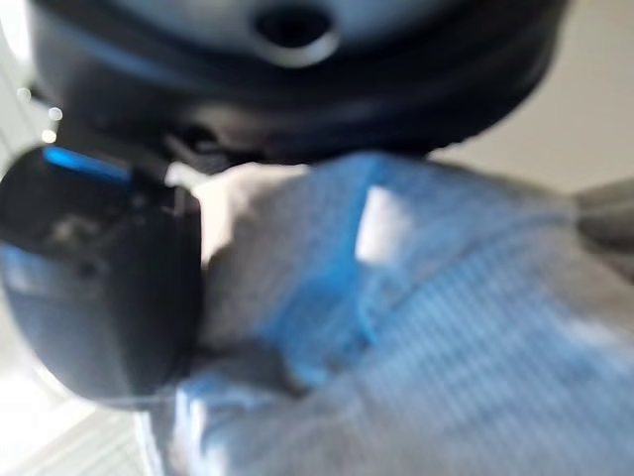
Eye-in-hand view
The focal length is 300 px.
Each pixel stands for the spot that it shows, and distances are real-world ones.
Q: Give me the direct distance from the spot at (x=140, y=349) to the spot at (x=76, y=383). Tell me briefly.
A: Approximately 17 mm.
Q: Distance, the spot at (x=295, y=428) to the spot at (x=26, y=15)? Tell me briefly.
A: Around 83 mm.
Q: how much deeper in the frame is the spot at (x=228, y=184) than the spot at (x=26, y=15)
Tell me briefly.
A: Just about 36 mm.
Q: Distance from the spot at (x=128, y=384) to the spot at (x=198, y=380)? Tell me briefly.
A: About 14 mm apart.
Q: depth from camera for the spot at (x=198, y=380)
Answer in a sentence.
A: It's 67 mm away.
